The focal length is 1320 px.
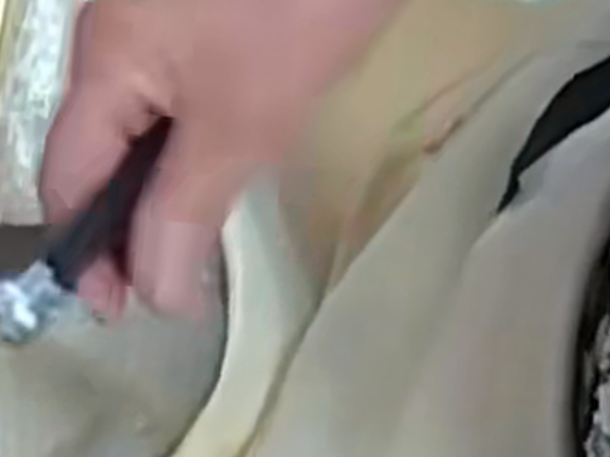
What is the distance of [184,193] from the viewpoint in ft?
1.140

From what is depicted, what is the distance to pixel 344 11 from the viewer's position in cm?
33.8

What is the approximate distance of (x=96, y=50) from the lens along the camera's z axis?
1.102ft

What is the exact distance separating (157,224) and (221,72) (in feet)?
0.146

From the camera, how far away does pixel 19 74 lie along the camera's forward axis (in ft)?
1.856

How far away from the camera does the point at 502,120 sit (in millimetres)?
541

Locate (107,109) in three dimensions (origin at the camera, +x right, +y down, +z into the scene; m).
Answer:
(-0.051, -0.031, 0.338)

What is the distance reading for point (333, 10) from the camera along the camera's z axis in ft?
1.104

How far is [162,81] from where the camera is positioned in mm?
335

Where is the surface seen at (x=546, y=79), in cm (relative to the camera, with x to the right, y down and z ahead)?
(9.5, -5.9, 52.9)

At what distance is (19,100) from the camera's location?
56.2 centimetres

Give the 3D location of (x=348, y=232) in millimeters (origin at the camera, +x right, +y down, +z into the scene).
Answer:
(21, 1, 680)

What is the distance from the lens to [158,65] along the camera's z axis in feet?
1.094
